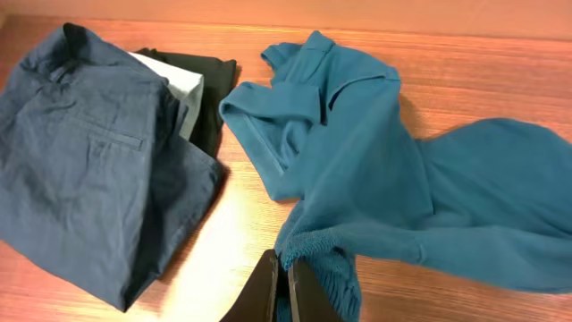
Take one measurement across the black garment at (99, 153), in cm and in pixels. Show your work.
Actual size ≈ 25.5 cm
Edges: (27, 257), (155, 75)
Size in pixels = √((155 - 27)² + (257 - 75)²) = 223 px
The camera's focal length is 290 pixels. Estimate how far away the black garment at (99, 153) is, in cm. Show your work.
Depth = focal length × actual size / size in pixels = 290 × 25.5 / 223 = 33.2 cm
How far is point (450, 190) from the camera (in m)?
0.354
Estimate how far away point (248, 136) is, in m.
0.399
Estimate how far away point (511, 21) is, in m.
0.406
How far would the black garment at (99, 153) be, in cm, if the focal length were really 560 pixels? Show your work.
Depth = focal length × actual size / size in pixels = 560 × 25.5 / 223 = 64.0 cm
